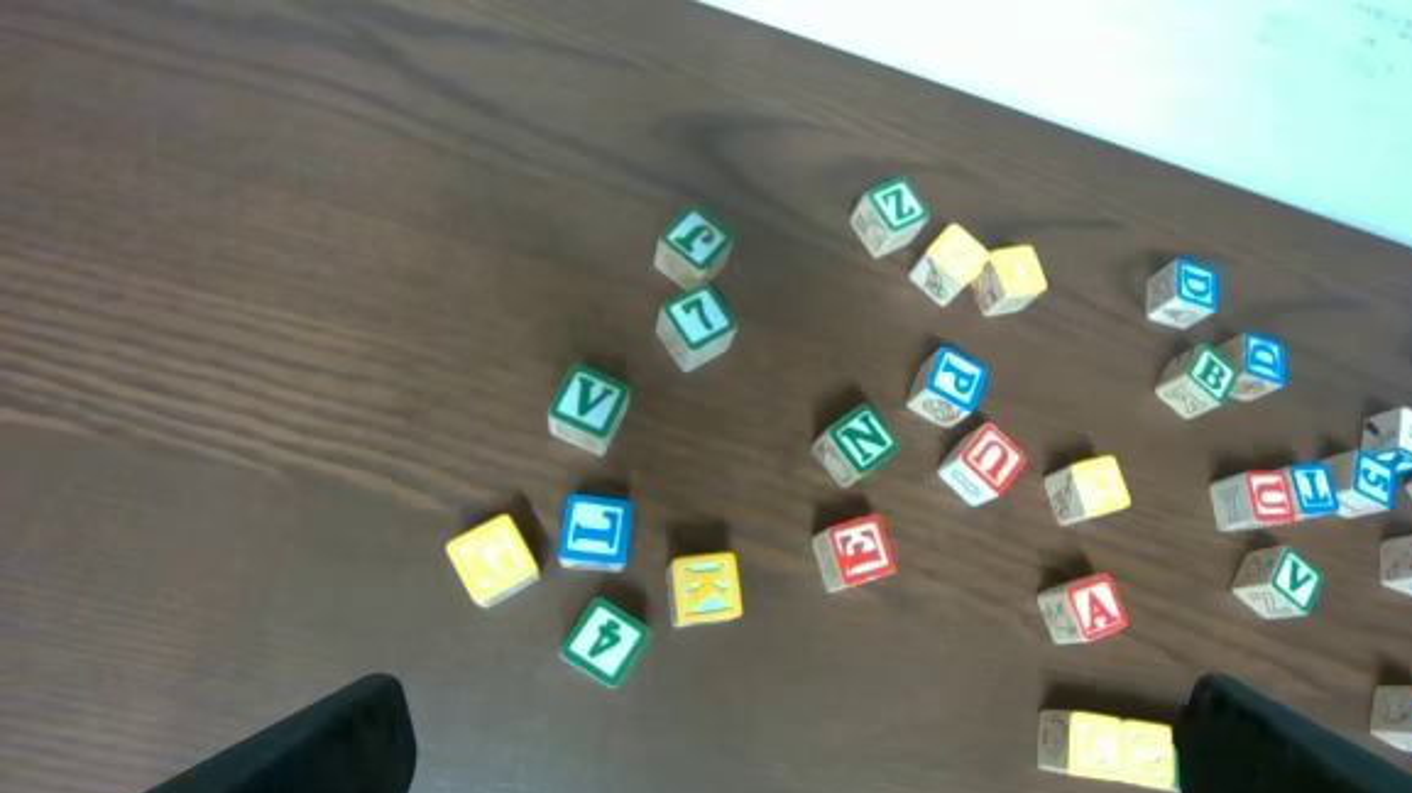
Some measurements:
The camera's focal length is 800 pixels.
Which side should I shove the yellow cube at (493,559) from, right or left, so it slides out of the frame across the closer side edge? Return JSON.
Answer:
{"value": "right"}
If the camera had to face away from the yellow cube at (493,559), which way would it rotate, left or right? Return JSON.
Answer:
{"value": "right"}
